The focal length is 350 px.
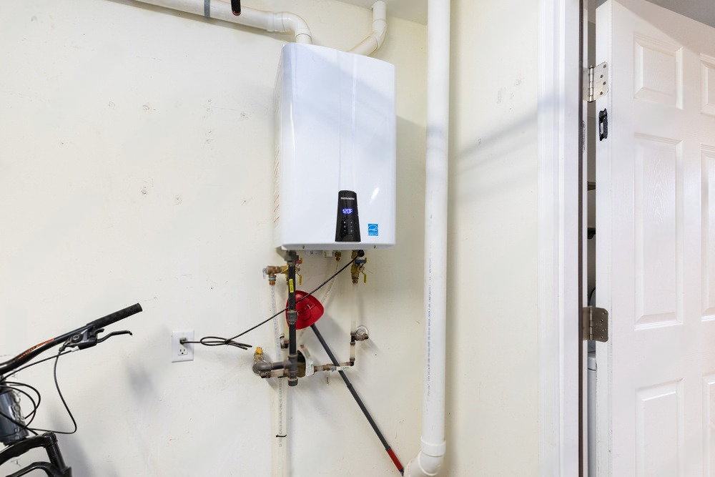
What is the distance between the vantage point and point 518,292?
1042mm

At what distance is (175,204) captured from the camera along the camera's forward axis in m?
1.22

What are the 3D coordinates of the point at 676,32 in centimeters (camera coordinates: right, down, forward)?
(96, -62, 106)

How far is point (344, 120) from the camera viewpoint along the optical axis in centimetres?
110

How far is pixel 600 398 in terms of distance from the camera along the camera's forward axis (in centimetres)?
94

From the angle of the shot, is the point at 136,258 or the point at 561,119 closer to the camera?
the point at 561,119

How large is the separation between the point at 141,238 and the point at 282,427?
0.82 m

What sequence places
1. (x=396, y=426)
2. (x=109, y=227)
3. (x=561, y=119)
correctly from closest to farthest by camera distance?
(x=561, y=119), (x=109, y=227), (x=396, y=426)

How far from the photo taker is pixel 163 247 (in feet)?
3.94

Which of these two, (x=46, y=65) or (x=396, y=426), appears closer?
(x=46, y=65)

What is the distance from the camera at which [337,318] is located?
1.39 m

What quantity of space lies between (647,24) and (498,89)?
1.36ft

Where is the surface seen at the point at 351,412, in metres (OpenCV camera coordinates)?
(-0.02, 0.70, 1.41)

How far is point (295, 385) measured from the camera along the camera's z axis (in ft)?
4.11

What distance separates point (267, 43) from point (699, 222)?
159 centimetres

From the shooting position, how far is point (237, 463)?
125cm

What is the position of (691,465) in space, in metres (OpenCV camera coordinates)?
(0.99, 0.67, 1.04)

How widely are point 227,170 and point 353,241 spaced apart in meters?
0.57

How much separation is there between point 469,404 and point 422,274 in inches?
21.0

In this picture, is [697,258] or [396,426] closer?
[697,258]

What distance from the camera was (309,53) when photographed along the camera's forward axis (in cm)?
107

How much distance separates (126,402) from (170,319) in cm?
29

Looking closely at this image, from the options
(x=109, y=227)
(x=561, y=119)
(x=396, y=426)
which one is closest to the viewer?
(x=561, y=119)
